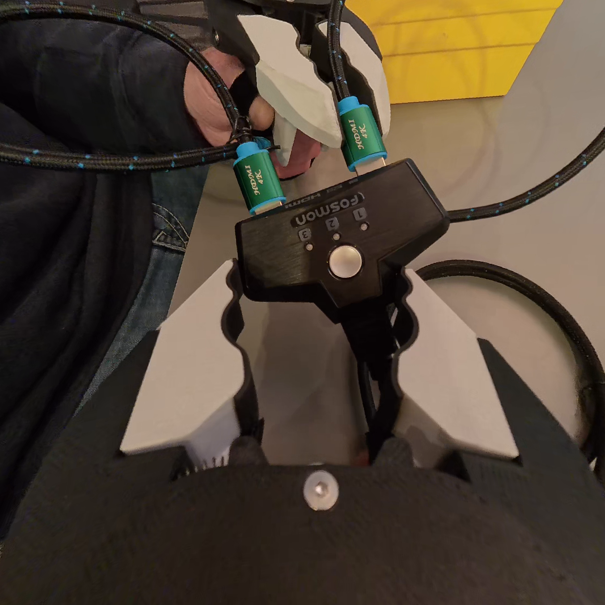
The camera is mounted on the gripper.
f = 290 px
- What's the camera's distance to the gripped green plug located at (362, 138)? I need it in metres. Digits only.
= 0.132
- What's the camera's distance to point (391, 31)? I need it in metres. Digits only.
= 0.252
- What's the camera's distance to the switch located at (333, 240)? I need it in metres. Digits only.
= 0.130
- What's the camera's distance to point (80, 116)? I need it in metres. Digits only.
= 0.246
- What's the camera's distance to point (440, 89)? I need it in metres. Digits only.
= 0.299
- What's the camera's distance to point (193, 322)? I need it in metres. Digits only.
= 0.094
